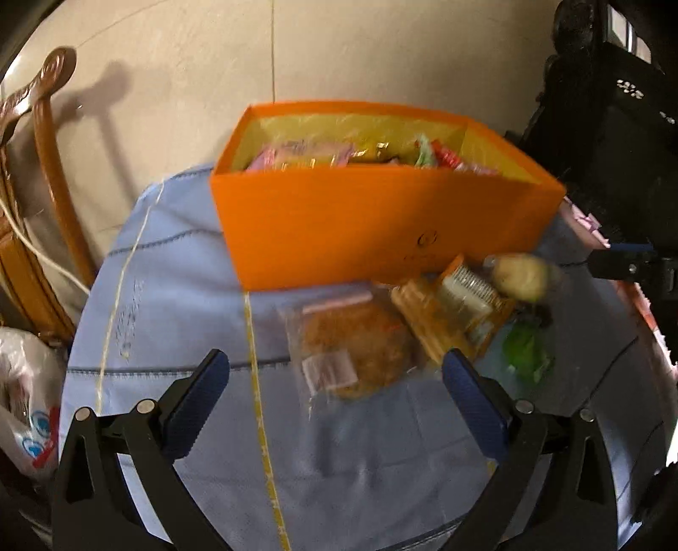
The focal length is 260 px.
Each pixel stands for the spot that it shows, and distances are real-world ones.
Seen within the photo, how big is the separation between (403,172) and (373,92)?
281mm

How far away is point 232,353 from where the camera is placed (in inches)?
7.34

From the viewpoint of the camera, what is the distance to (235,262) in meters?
0.189

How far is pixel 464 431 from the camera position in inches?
5.96

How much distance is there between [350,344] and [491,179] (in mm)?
159

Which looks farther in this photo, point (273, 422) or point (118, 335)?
point (118, 335)

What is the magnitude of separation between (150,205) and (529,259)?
18.88 inches

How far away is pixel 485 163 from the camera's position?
0.306 metres

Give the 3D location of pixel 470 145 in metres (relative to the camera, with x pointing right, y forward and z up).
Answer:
(0.212, 0.328, 0.211)

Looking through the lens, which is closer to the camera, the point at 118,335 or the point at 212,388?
the point at 212,388

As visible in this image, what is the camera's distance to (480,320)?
0.191m

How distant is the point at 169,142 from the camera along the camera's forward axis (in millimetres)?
316

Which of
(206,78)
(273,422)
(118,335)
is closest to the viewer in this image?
(273,422)

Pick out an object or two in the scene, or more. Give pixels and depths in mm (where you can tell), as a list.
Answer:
- clear-wrapped brown cake [356,343]
- crumpled white plastic bag [26,394]
- light blue cloth [170,263]: 240 mm
- orange-trimmed packet [453,310]: 201 mm
- green packet [526,352]: 169 mm
- orange box [382,221]: 178 mm

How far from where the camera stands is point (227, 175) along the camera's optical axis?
135mm

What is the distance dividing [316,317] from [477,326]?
132 millimetres

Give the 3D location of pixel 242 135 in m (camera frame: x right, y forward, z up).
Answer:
(-0.091, 0.217, 0.142)

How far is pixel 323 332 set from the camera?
172mm
